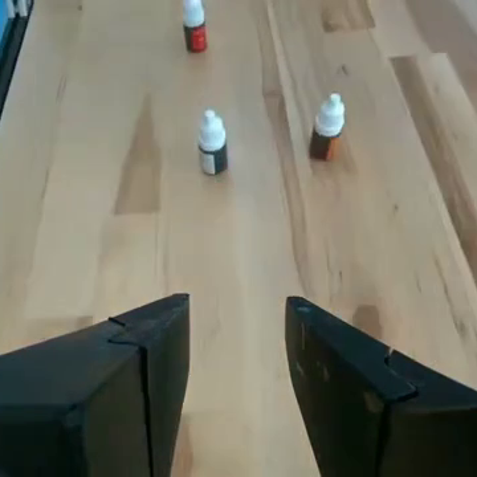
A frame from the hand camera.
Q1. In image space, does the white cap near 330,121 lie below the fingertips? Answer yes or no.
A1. no

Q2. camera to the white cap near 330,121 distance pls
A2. 266 mm

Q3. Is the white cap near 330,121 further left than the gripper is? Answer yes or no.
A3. no

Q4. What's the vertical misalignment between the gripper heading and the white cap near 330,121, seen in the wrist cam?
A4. 31 mm up

